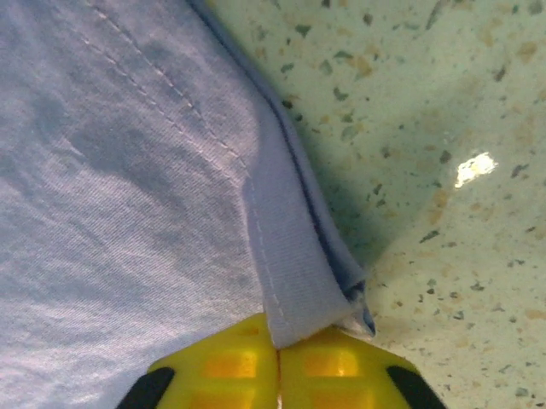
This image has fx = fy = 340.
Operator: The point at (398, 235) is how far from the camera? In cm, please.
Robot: I'd estimate 7.5 centimeters.
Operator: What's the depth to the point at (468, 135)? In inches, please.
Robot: It's about 2.5 inches away.
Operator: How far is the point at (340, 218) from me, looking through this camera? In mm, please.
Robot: Approximately 76 millimeters.
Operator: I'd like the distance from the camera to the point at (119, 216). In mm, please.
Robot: I'd say 87 millimeters.
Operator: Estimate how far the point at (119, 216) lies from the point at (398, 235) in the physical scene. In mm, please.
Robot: My estimate is 69 millimeters.
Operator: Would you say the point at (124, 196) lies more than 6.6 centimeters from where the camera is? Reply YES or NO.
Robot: YES.
